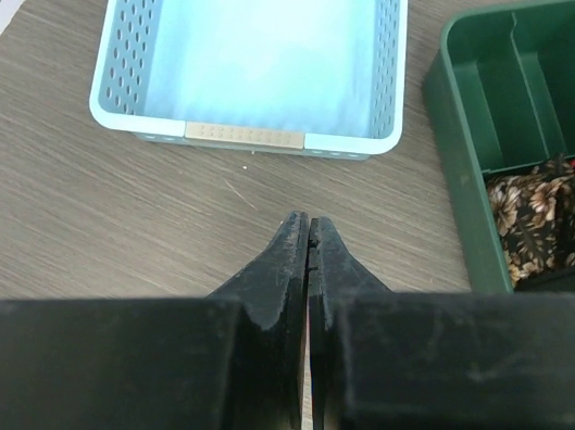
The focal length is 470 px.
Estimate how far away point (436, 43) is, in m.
0.42
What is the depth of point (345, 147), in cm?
31.1
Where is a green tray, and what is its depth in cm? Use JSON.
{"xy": [559, 76], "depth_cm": 39.7}
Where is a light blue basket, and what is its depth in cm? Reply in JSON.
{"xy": [254, 41], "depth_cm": 41.2}
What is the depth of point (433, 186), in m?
0.40
